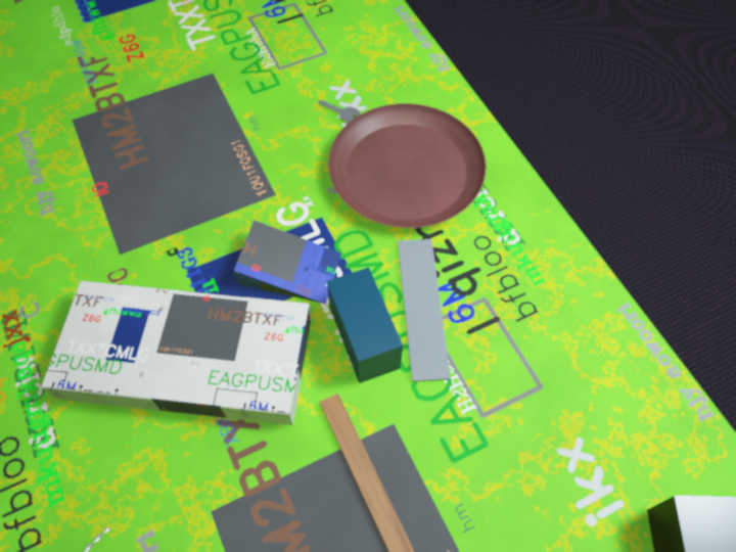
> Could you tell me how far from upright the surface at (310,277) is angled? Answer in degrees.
72 deg
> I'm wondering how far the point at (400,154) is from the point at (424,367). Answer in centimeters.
20.5 cm
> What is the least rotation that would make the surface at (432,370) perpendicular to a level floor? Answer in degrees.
90 deg
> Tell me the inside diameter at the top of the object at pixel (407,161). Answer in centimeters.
13.6 cm
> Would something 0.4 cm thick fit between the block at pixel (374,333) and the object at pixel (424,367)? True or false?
true
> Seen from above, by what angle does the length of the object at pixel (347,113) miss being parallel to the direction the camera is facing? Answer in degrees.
59 deg
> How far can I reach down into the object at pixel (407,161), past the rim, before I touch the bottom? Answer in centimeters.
1.1 cm
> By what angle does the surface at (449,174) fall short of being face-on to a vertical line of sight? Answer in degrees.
0 deg
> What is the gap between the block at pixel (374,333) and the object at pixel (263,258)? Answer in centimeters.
0.5 cm
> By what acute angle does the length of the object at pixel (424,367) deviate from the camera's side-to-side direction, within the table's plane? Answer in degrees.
86 deg
